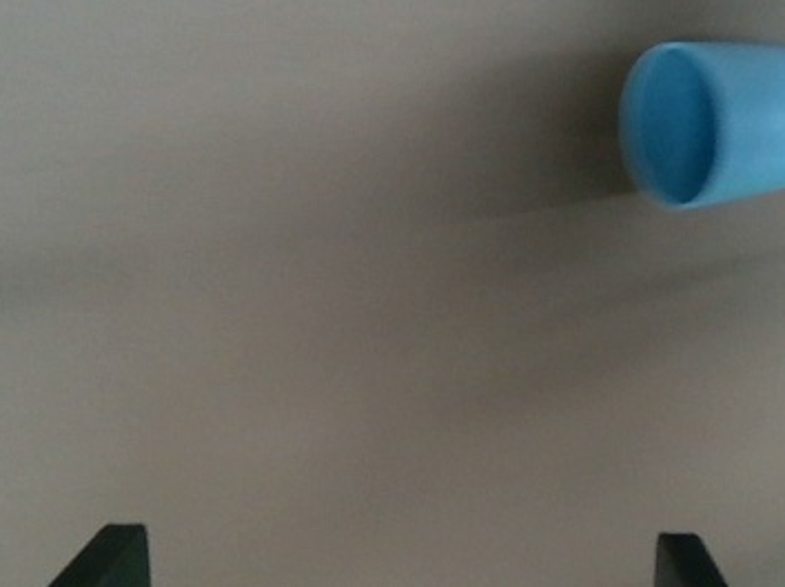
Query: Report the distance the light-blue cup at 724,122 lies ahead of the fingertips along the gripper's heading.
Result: 19.8 centimetres
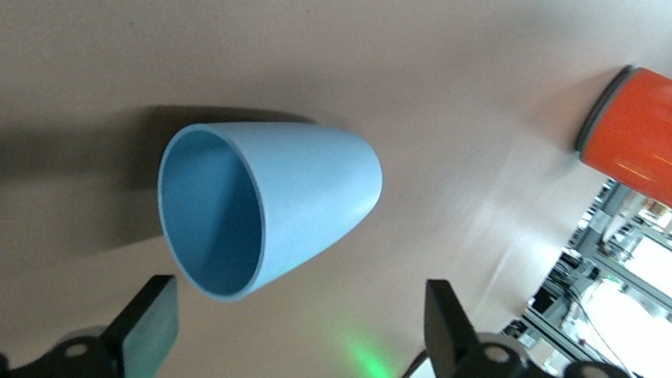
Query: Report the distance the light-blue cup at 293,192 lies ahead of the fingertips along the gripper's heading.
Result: 1.9 centimetres
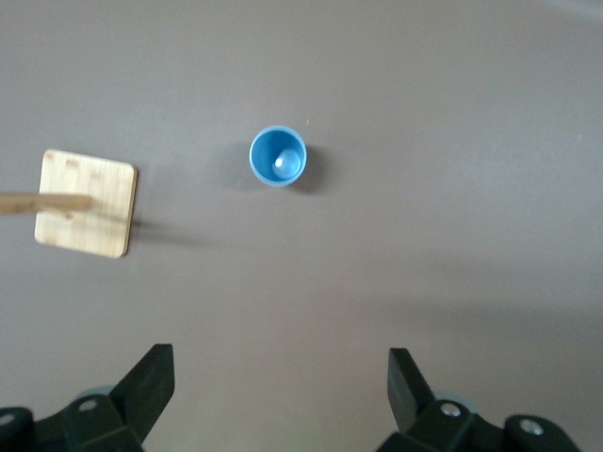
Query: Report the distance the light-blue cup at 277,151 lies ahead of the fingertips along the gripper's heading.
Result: 42.1 centimetres
